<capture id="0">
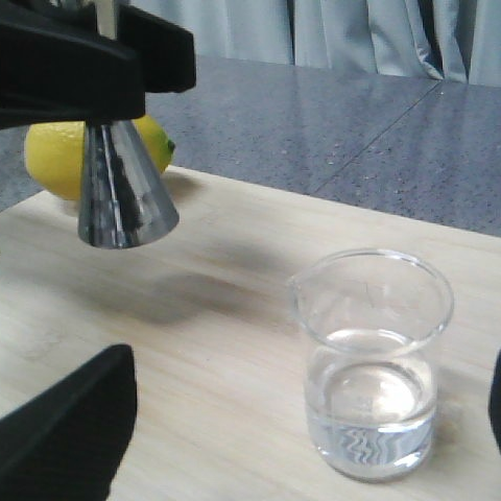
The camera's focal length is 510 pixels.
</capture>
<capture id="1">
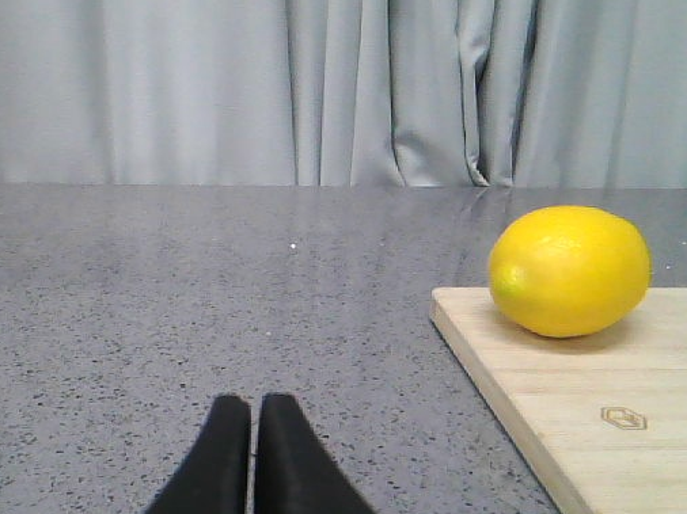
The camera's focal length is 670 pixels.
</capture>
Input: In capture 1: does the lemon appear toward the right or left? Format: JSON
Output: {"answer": "right"}
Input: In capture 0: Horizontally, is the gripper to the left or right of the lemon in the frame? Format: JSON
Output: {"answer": "right"}
